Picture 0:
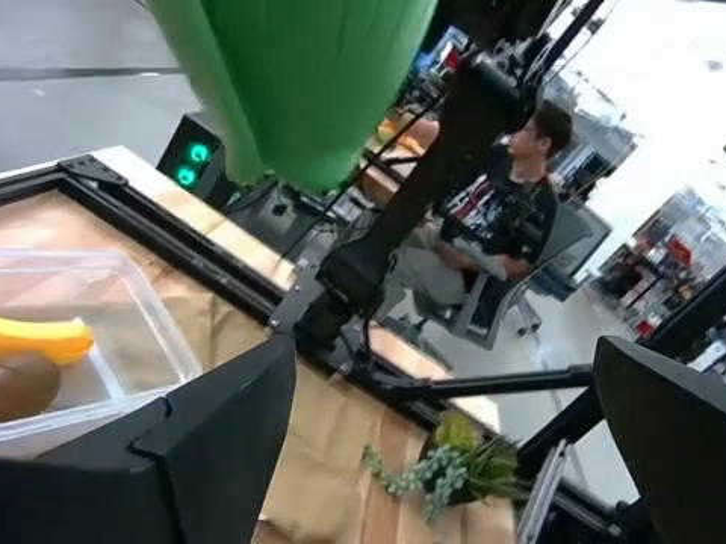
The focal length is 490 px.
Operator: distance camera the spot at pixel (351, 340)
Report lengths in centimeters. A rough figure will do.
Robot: 69
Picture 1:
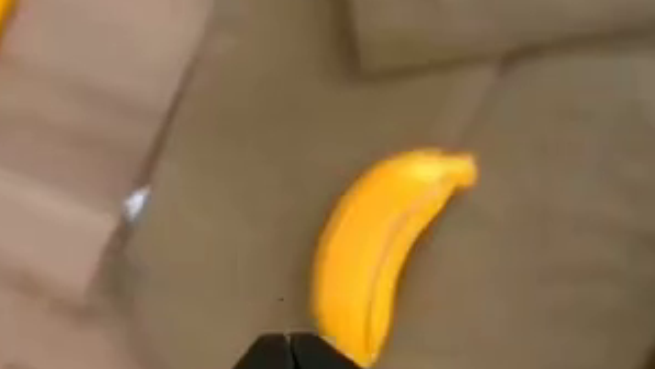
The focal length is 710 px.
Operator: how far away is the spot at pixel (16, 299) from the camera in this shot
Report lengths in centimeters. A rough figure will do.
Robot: 33
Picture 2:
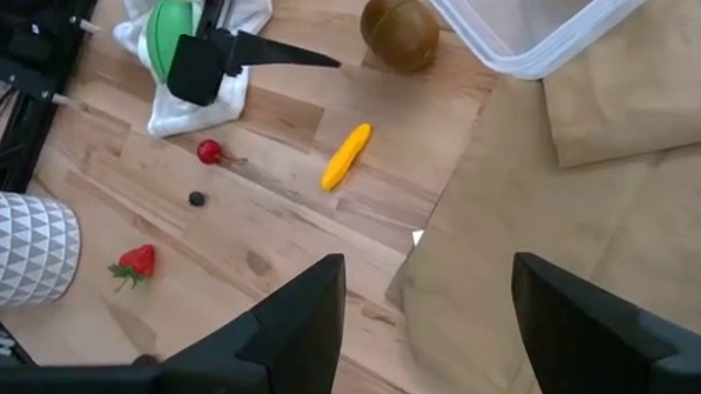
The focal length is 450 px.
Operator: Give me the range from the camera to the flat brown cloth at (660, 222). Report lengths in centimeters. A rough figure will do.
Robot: 25
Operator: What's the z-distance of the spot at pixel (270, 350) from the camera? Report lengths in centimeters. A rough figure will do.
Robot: 6
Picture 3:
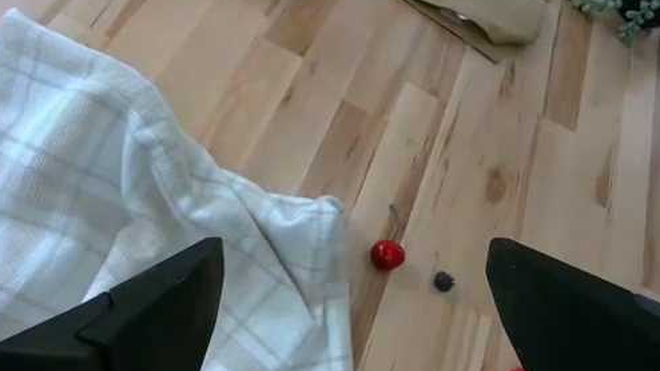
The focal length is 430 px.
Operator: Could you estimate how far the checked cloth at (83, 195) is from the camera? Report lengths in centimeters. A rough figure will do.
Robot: 24
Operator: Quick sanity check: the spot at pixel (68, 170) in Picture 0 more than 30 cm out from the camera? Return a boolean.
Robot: True
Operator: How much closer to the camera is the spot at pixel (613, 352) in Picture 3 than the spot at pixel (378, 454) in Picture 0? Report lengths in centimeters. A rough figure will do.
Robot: 52
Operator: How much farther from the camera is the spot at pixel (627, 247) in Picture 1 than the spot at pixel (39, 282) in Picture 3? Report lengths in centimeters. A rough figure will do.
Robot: 11
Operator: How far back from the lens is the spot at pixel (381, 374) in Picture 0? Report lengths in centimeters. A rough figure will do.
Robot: 69
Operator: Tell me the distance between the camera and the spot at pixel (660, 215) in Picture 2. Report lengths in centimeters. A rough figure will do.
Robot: 26
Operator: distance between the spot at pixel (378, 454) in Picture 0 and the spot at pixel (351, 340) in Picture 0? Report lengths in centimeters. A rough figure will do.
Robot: 16
